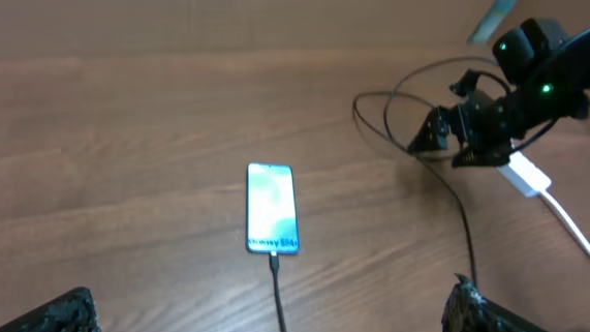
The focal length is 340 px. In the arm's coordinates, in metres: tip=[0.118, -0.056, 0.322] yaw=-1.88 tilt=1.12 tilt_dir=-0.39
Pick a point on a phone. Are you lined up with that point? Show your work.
Phone: pixel (272, 232)
Going straight down, the gripper lands: below the picture
Offset right in the picture ≈ 0.078 m
Offset up in the picture ≈ 0.214 m
Picture right, in the arm's axes = (cos(yaw), sin(yaw)) = (cos(-1.88), sin(-1.88)) = (-0.304, -0.953)
Picture up, in the arm's axes = (-sin(yaw), cos(yaw)) = (0.953, -0.304)
Move = offset right × picture right + offset up × picture up = 0.078 × (-0.304, -0.953) + 0.214 × (0.953, -0.304) = (0.180, -0.139) m
New position = tip + move = (0.118, -0.056) + (0.180, -0.139) = (0.298, -0.195) m
Length of the move = √(0.180² + (-0.139)²) = 0.227 m
Lined up (within 0.02 m)? 0.227 ≥ 0.02, so no
